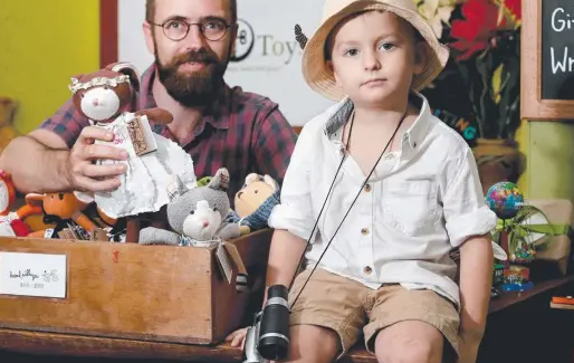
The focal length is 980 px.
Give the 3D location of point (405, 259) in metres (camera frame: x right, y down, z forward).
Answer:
(0.19, 0.13, 1.60)

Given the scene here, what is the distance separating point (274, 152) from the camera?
7.60ft

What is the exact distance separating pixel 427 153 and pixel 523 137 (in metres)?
1.16

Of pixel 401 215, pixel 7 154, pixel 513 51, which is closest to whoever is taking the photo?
pixel 401 215

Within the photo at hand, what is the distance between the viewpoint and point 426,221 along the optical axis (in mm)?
1595

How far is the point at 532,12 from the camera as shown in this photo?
8.15 ft

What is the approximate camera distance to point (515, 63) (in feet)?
8.66

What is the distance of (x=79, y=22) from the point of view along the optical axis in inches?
120

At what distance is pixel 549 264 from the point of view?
223cm

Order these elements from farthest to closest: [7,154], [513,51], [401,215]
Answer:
[513,51] → [7,154] → [401,215]

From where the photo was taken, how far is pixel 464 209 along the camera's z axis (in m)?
1.58

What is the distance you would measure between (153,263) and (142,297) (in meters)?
0.07

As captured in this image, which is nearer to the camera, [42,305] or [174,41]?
[42,305]

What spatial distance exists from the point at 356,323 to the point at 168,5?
101 centimetres

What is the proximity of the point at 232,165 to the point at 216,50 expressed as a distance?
0.27 meters

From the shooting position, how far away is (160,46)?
225cm

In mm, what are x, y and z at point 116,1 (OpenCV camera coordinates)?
(-517, -546, 2979)

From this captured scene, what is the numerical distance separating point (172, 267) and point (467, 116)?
127cm

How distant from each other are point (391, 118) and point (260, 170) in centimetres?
74

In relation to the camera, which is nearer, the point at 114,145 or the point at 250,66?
the point at 114,145

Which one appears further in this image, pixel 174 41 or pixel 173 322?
pixel 174 41

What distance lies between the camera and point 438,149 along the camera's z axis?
160 cm

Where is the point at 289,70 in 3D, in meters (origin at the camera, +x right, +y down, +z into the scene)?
(0.01, -0.33, 2.89)
